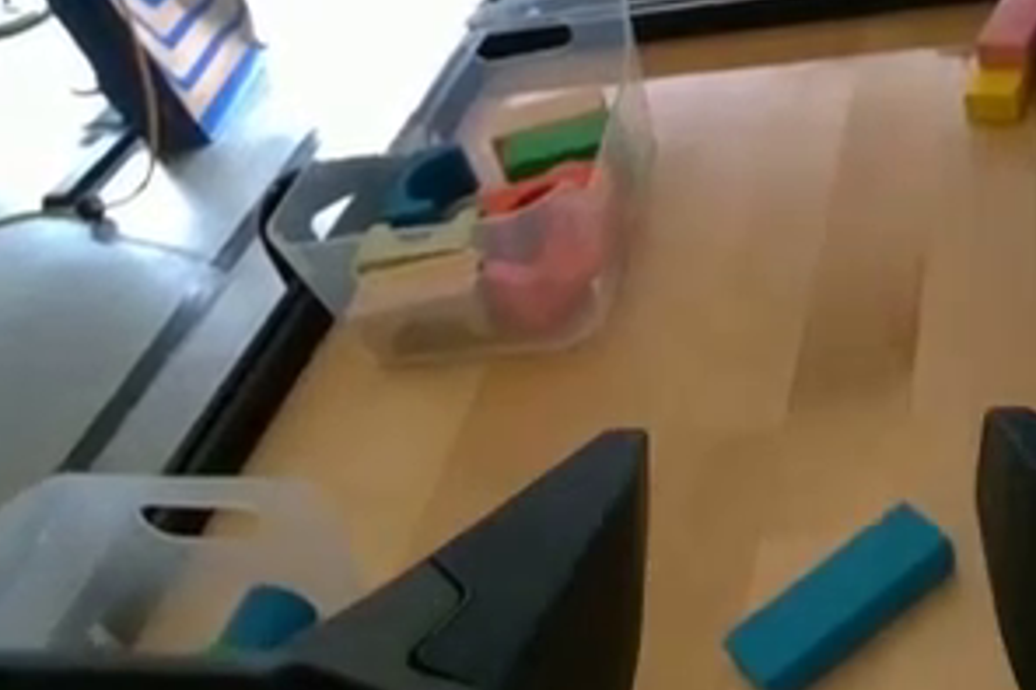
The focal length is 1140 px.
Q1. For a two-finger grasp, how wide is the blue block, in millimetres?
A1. 26 millimetres

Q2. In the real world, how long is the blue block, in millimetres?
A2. 78 millimetres

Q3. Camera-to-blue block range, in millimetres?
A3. 353 millimetres

